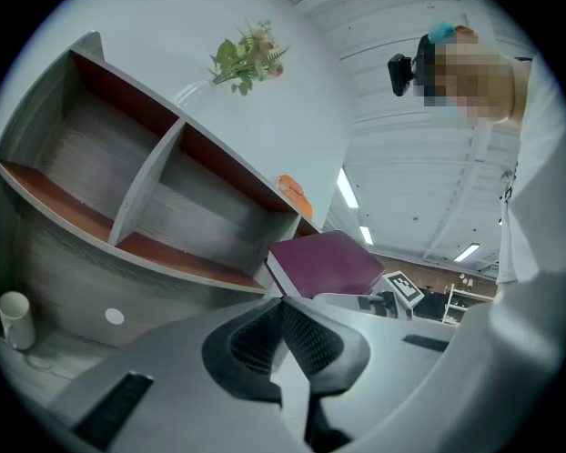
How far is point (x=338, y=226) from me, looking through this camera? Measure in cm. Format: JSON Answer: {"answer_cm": 427.2}
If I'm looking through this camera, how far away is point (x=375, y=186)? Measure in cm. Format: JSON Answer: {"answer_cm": 217.8}
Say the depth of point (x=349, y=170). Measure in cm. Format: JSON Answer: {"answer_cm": 216.7}
